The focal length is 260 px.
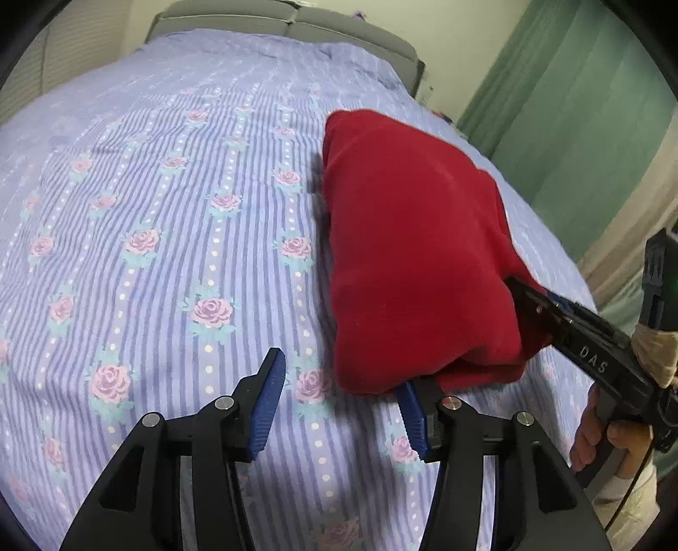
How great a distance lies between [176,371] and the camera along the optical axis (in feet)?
0.342

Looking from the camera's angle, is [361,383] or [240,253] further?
[240,253]

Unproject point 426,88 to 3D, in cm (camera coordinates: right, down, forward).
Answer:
(73.7, -161.5, 155.7)

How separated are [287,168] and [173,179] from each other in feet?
0.333

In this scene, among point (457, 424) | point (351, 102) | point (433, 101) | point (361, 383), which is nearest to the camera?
point (457, 424)

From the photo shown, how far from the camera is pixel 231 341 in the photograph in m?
0.123

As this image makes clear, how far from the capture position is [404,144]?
134mm

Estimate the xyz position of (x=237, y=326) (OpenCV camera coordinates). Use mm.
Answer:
(-51, 20, 128)

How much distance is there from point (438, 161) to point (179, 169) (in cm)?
19.5

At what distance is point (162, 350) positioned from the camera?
106 millimetres

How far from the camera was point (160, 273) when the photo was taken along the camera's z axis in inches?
4.94

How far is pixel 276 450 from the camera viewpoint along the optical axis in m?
0.104

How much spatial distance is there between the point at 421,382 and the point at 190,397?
0.103m

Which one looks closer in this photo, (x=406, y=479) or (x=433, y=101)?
(x=406, y=479)

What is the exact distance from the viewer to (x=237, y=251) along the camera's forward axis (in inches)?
6.00

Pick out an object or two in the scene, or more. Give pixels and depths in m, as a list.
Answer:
- red fleece garment [415,254]: 0.103 m

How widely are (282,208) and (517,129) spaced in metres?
1.860

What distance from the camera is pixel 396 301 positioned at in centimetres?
10.1
